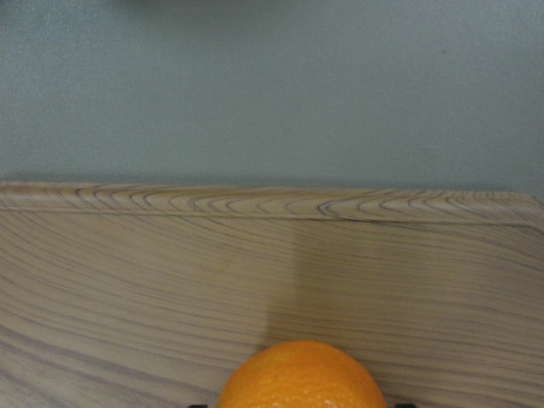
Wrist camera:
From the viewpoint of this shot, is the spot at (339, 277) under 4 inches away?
No
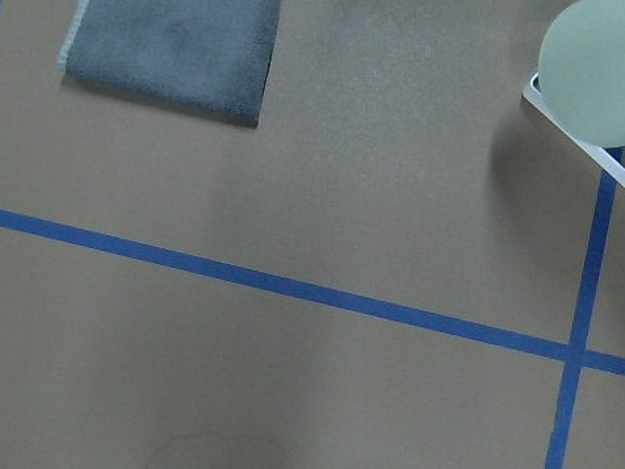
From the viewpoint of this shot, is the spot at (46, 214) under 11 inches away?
No
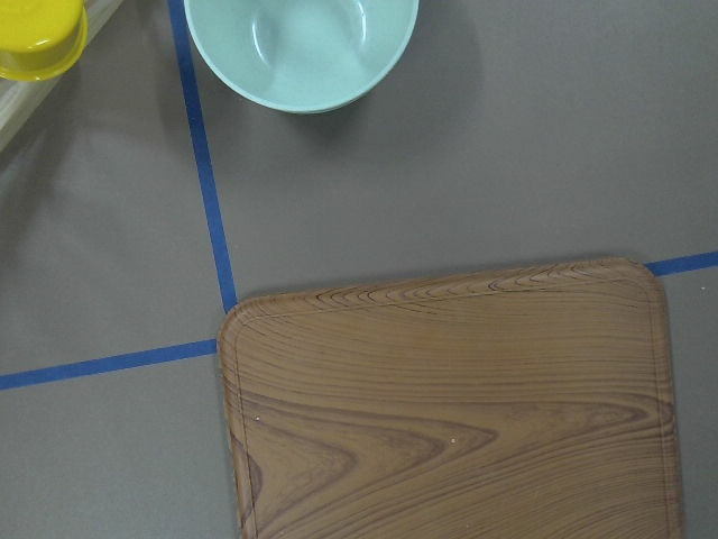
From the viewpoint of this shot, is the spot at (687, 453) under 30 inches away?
Yes
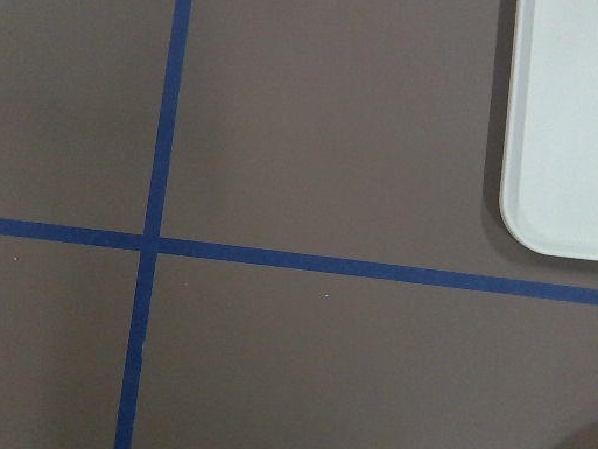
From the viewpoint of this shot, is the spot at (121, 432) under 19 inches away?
Yes
